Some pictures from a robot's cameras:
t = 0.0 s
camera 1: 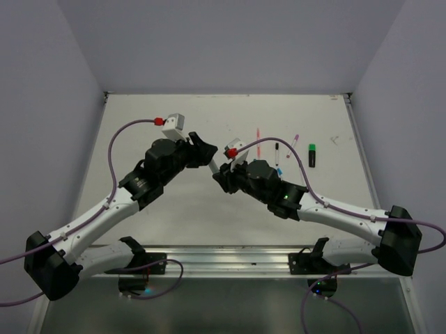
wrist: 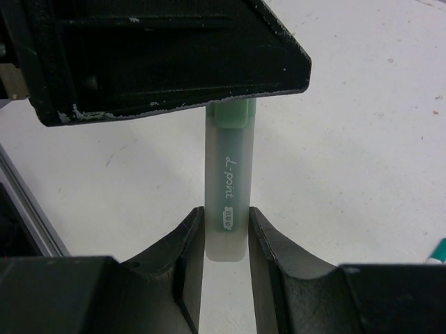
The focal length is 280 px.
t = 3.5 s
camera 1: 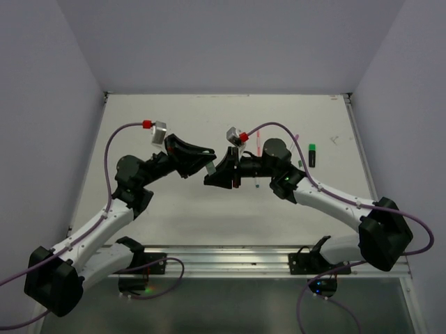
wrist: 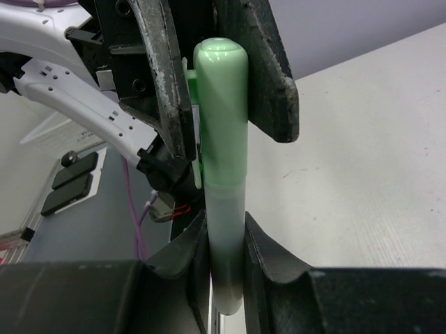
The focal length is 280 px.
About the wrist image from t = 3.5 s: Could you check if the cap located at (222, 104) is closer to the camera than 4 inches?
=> yes
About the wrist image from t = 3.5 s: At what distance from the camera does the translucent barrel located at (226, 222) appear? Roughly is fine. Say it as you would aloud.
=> four inches
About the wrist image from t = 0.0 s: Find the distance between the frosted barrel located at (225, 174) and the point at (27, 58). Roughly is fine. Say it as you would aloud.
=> three inches
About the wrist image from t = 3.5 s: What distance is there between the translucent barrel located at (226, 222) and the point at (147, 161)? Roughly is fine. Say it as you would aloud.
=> thirteen inches
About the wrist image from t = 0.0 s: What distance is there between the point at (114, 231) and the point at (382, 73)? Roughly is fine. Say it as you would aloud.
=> eighteen inches
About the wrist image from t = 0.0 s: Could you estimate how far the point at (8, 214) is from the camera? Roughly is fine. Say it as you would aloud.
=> fifteen inches
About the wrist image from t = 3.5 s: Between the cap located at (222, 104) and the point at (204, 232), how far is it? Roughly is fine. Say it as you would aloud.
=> two inches
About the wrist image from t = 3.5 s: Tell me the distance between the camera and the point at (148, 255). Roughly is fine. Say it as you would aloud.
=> nineteen inches
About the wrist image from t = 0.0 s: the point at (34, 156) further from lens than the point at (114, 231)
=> yes
